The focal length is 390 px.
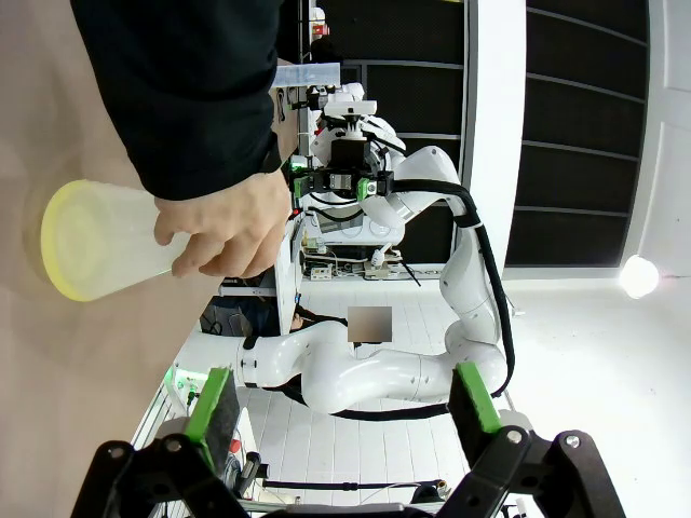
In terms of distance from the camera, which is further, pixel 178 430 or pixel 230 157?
pixel 230 157

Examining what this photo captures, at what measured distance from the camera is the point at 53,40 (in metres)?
0.228

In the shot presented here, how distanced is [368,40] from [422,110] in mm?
996

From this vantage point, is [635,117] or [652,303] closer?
[635,117]

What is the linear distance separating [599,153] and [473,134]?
190.7cm

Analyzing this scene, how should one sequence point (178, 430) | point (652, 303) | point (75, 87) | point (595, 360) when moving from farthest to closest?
1. point (652, 303)
2. point (595, 360)
3. point (75, 87)
4. point (178, 430)

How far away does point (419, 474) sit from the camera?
2645mm

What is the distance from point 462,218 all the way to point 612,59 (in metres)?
5.001

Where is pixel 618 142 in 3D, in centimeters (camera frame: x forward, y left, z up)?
(414.8, -366.9, 164.8)

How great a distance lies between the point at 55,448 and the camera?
0.246 meters

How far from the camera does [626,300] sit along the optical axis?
4546 millimetres

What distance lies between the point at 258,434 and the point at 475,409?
10.680ft

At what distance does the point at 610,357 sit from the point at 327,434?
317.8 cm

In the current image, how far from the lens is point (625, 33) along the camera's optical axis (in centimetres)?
342.3

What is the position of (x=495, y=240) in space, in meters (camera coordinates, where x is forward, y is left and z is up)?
(4.682, -1.905, 0.328)

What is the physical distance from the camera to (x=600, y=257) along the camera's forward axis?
5008 millimetres

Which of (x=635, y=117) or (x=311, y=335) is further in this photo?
(x=635, y=117)

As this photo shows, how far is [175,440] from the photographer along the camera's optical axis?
0.314 feet

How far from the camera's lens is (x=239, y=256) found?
28.4 centimetres

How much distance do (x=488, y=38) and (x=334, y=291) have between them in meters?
3.541

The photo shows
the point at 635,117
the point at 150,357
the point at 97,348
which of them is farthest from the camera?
the point at 635,117

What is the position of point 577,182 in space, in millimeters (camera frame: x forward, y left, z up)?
(4430, -3060, 1092)

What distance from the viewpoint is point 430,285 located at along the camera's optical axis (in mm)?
5066
